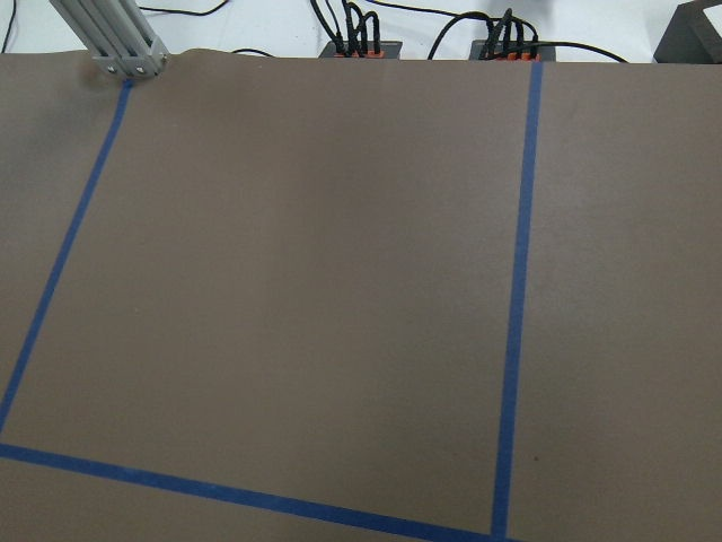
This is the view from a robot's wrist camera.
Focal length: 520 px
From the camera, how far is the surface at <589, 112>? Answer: 0.446 metres.
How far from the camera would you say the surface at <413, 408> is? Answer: 0.376 metres from the camera.
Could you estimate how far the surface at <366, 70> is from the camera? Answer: The camera is 0.497 metres from the surface at <366, 70>.
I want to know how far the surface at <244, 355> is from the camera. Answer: I'd say 0.409 metres.
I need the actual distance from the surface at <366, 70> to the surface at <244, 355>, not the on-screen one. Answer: That's roughly 0.288 metres.
